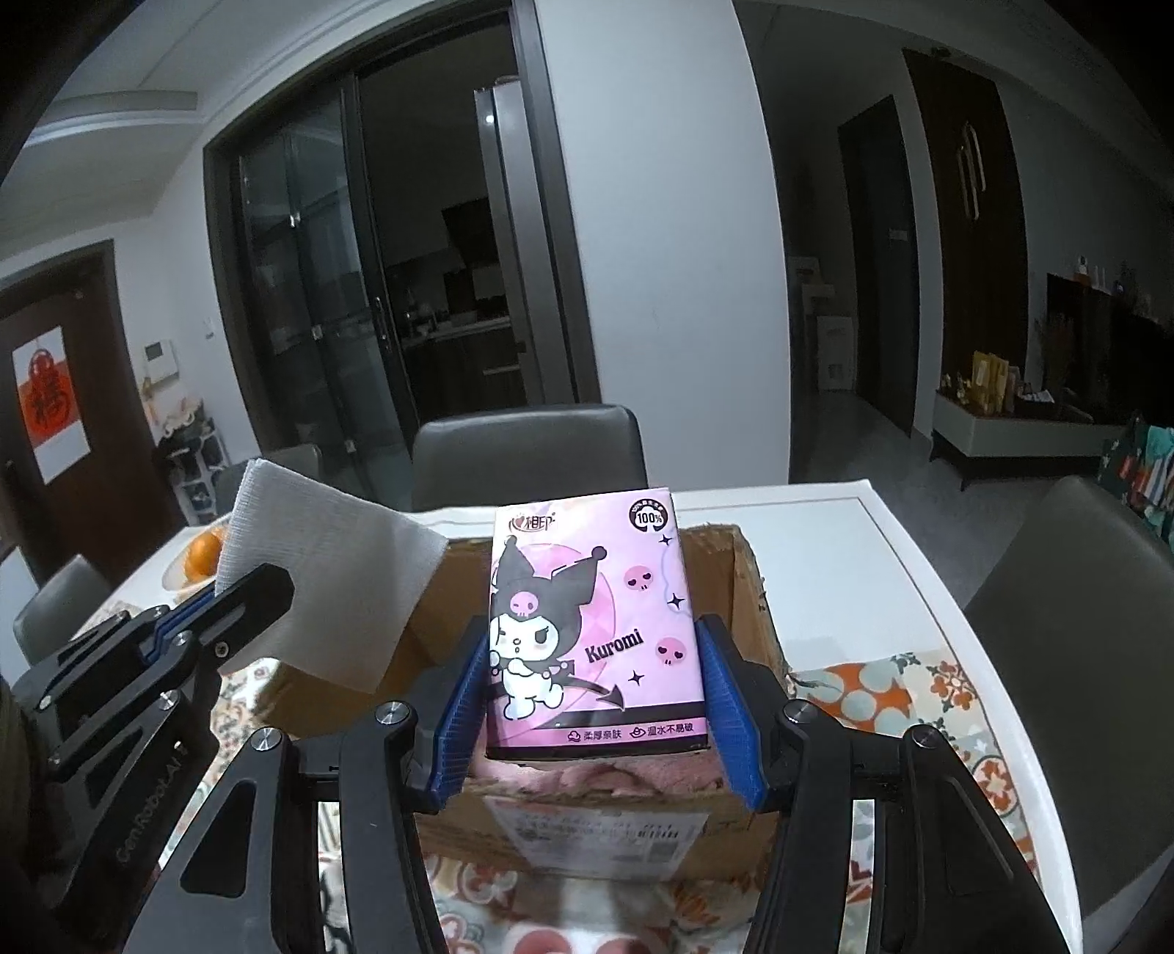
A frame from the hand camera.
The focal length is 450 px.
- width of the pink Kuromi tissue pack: 0.05 m
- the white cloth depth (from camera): 0.14 m
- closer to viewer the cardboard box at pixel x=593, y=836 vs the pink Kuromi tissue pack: The pink Kuromi tissue pack
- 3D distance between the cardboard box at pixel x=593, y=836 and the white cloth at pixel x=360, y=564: 0.13 m
